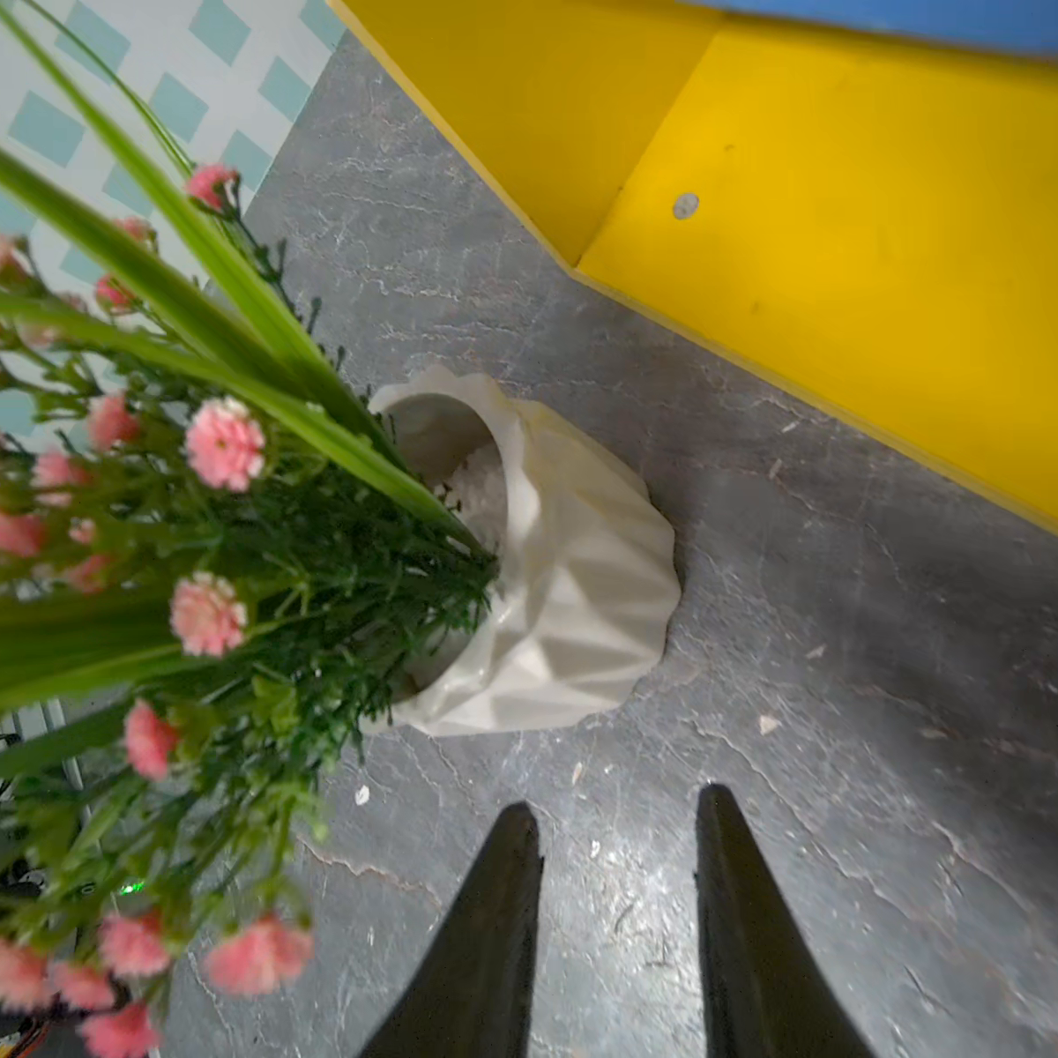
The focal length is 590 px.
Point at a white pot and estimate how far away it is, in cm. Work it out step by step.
Pixel: (568, 641)
Edge pixels: (522, 729), (527, 401)
Size in the image = √((527 - 522)² + (729 - 401)²) = 328 px
Physical size ≈ 8.2 cm
Depth = focal length × physical size / size in the image = 590 × 8.2 / 328 = 14.8 cm
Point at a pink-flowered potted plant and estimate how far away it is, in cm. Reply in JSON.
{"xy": [203, 556], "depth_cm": 8.1}
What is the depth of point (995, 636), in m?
0.15
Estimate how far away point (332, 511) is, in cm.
9.9
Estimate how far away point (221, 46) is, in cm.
42.1
